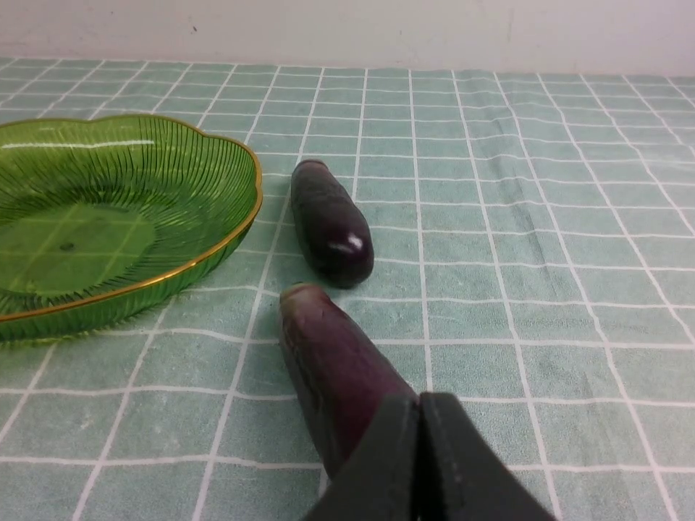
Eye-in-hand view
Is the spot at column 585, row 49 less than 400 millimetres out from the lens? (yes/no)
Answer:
no
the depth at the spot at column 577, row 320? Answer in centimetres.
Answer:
36.1
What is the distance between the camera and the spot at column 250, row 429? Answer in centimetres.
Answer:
30.1
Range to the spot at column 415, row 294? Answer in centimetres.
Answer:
38.4
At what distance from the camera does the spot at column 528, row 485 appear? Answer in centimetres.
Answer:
27.1
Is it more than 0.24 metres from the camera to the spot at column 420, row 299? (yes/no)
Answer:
yes
